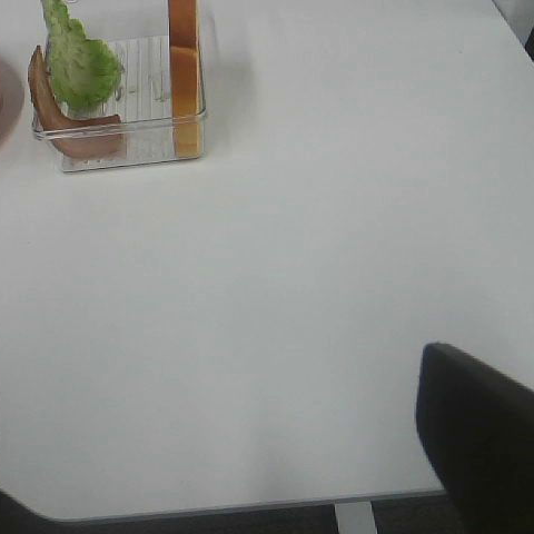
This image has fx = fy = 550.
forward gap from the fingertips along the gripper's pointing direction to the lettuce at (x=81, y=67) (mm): 405
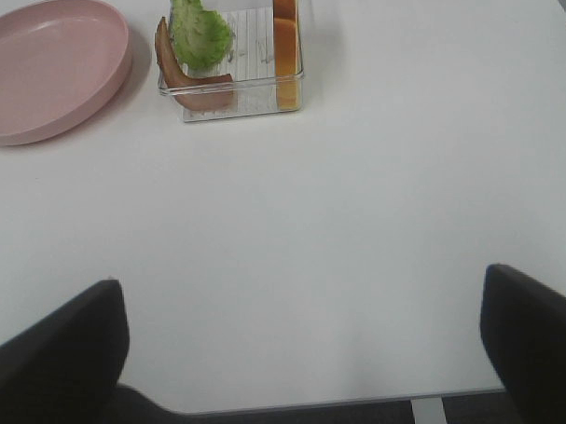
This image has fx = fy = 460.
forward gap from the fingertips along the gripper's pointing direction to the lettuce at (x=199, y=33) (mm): 408
